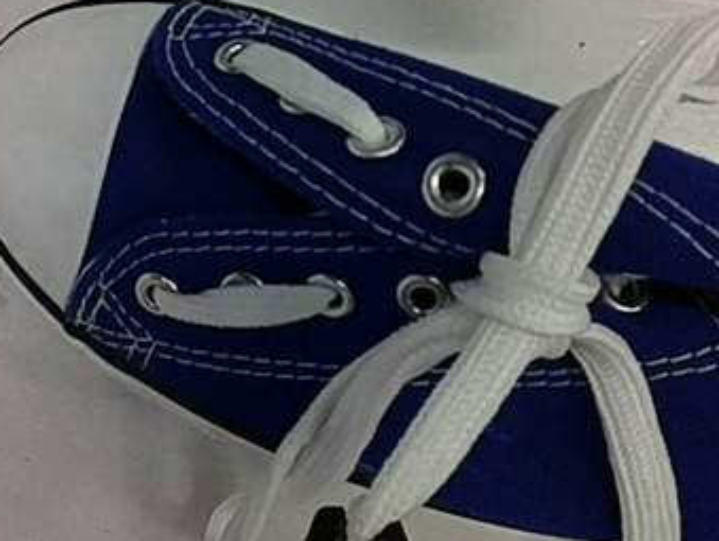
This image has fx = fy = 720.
Query: Find the distance between point (x=138, y=79) and the camera.
A) 132 mm B) 69 mm
Result: A
Query: Could you estimate how far point (x=223, y=334) is from the camera?
A) 137 mm B) 71 mm C) 263 mm
Result: A
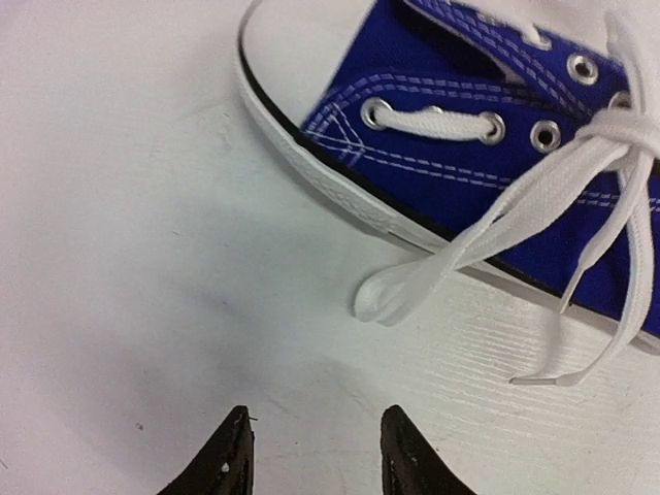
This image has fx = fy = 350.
Query: Find the distance between point (x=492, y=192) and the camera.
A) 96 mm B) 57 mm
Result: A
Query: Could you estimate how far point (x=529, y=250) is from the camera?
A) 94 mm B) 176 mm
Result: A
